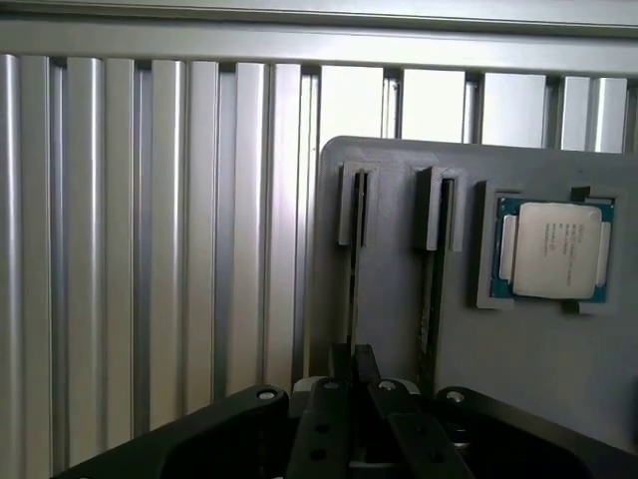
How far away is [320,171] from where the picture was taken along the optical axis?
18.5cm

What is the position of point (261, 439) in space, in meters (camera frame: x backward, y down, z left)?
(-0.097, 0.049, 0.014)

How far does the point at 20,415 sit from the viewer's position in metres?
0.193

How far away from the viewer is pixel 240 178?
0.190 metres

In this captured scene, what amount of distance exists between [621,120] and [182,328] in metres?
0.240

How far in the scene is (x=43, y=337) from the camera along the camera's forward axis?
0.628 feet

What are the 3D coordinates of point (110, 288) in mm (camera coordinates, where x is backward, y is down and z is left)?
(-191, 22, 102)

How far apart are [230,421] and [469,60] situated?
0.188 meters

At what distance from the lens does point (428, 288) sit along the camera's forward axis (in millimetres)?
176

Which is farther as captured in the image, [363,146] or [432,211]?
[363,146]

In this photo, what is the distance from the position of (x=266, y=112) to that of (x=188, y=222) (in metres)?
0.065

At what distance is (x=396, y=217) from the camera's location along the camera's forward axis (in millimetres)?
184

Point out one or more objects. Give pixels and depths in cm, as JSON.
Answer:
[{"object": "ram", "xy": [354, 279], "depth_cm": 17.5}, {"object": "processor chip", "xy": [553, 249], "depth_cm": 17.2}, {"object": "grey holder", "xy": [394, 329], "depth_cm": 18.7}]

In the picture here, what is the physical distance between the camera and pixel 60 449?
0.195 metres

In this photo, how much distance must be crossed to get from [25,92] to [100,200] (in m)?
0.062

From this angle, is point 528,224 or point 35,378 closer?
point 528,224

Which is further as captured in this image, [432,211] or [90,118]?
[90,118]

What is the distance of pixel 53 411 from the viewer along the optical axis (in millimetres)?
193
